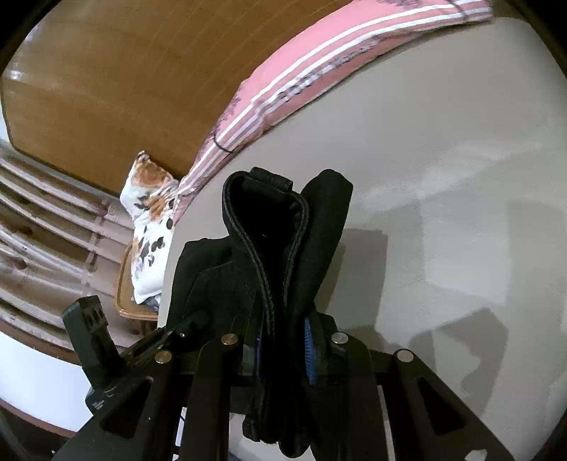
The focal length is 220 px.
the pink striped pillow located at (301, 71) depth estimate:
11 in
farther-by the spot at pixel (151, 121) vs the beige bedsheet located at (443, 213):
16 in
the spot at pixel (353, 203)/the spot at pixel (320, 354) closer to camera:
the spot at pixel (320, 354)
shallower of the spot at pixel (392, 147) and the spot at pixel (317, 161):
the spot at pixel (392, 147)
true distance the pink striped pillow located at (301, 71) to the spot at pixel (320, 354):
15 in
